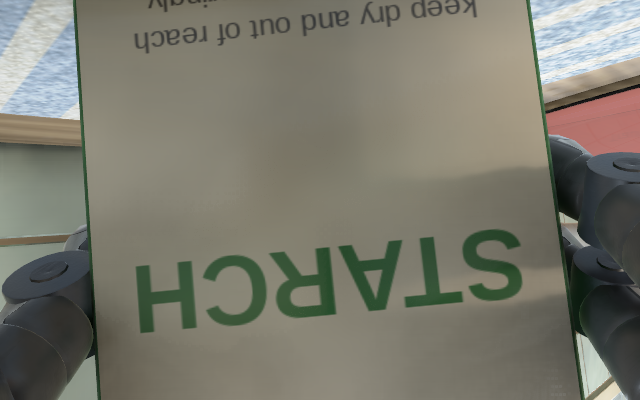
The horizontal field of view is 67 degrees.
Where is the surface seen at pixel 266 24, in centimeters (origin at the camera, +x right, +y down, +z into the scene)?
(-1.2, -3.8, 10.5)

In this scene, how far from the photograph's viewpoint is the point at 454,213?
0.329ft

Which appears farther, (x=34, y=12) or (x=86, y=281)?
(x=34, y=12)

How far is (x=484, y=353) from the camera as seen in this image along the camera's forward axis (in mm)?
98

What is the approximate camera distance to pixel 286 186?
4.01 inches

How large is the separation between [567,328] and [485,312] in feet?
0.05

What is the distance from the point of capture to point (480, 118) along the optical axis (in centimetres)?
10.2

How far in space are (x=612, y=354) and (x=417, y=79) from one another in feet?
0.21

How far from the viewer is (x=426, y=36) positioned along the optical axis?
103mm

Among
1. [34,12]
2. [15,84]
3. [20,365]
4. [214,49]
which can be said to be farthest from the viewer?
[15,84]

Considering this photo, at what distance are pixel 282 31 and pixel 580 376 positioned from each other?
0.09 m

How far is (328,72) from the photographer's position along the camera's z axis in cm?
10.3

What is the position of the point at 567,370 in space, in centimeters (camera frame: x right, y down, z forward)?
(5.0, 3.4, 9.7)

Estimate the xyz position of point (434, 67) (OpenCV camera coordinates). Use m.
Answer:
(0.024, -0.028, 0.103)

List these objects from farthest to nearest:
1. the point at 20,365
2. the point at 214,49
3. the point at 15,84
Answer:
the point at 15,84
the point at 214,49
the point at 20,365

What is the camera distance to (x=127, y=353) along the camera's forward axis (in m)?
0.10

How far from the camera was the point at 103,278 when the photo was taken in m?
0.10

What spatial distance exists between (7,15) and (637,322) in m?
0.19

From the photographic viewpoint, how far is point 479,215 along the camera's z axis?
0.328 feet

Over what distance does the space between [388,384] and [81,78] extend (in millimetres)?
91

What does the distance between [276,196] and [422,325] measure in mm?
40

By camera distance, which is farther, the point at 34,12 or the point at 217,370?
the point at 34,12

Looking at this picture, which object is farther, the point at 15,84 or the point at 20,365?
the point at 15,84
